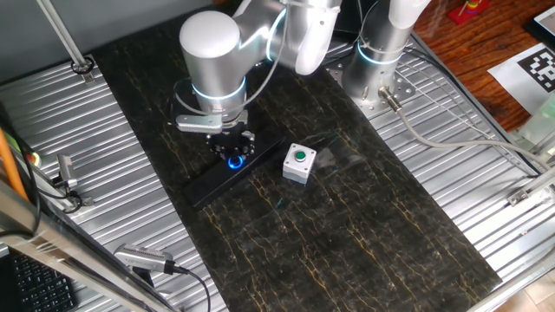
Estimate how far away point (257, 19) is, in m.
0.671
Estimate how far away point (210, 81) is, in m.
0.684
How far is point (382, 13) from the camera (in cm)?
95.2
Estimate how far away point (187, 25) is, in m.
0.606
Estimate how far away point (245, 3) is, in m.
0.691
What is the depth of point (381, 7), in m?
0.946
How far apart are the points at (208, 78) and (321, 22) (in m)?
0.209
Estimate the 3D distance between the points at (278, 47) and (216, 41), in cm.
12.8
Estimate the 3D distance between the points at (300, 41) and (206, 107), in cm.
22.0
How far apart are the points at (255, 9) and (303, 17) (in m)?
0.087
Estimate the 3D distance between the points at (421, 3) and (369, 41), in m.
0.161
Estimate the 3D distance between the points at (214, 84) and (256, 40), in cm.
10.3
